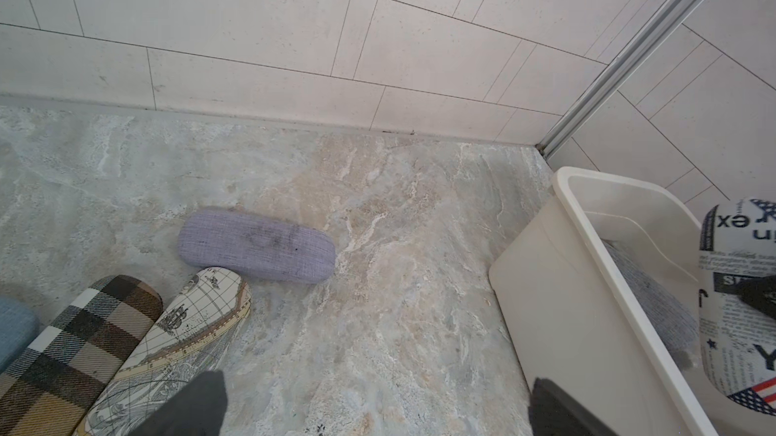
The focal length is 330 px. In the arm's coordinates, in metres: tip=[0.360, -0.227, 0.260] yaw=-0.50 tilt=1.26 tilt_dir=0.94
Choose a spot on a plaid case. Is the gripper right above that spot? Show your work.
Plaid case: at (11, 433)
Going straight down, the gripper lands: below the picture
Gap right in the picture ~ -0.166 m
Gap up in the picture ~ 0.013 m
Picture right, in the arm's axes = (cos(yaw), sin(yaw)) = (cos(-0.50), sin(-0.50)) = (0.878, -0.479)
Picture up, in the arm's axes = (-sin(yaw), cos(yaw)) = (0.479, 0.878)
Move = gap right * picture right + gap up * picture up = -0.166 * (0.878, -0.479) + 0.013 * (0.479, 0.878) = (-0.140, 0.091) m
Target = tip + move = (0.360, -0.227) + (-0.140, 0.091) = (0.220, -0.136) m
Distance to move = sqrt((-0.140)**2 + 0.091**2) = 0.167 m
Lined up (within 0.02 m)? 0.167 >= 0.02, so no
